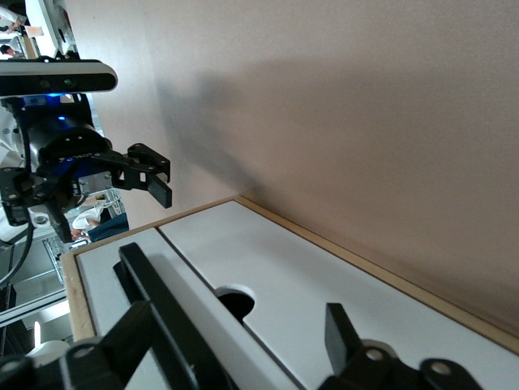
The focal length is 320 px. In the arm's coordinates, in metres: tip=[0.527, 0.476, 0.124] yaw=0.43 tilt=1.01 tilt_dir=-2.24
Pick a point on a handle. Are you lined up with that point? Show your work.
Handle: pixel (166, 313)
Going straight down, the gripper lands at: (240, 310)
Gap right in the picture ≈ -0.026 m
Gap up in the picture ≈ -0.006 m
Picture right, in the arm's axes = (cos(yaw), sin(yaw)) = (cos(0.43), sin(0.43)) = (0.909, 0.417)
Picture up, in the arm's axes = (-sin(yaw), cos(yaw)) = (-0.417, 0.909)
Move = gap right × picture right + gap up × picture up = -0.026 × (0.909, 0.417) + (-0.006) × (-0.417, 0.909) = (-0.021, -0.016) m
Target = tip + move = (0.527, 0.476) + (-0.021, -0.016) = (0.506, 0.460) m
Length of the move = √((-0.021)² + (-0.016)²) = 0.026 m
Lined up (within 0.02 m)? 0.026 ≥ 0.02, so no
